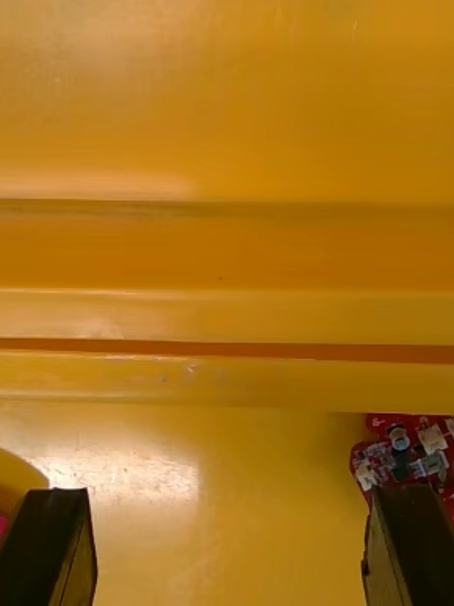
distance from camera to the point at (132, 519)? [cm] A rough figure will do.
It's about 27 cm away.
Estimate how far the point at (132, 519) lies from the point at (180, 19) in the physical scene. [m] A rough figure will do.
It comes to 0.20 m.
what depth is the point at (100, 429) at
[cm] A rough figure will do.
Its depth is about 25 cm.
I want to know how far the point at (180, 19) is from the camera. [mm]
Close to 188 mm.
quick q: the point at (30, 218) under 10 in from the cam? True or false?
true
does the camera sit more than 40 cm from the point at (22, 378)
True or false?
false
